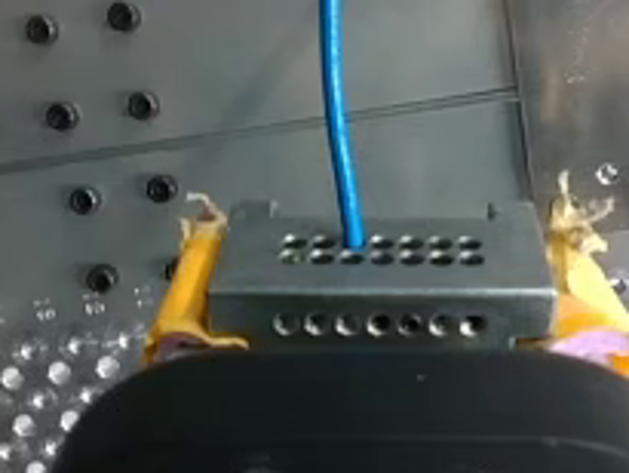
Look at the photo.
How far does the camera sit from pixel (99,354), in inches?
14.2

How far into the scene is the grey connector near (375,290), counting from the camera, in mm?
112

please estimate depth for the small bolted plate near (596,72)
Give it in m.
0.288

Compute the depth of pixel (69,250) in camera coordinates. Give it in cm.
35.1

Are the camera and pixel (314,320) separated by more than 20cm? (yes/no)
no

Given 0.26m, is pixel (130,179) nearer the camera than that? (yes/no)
no

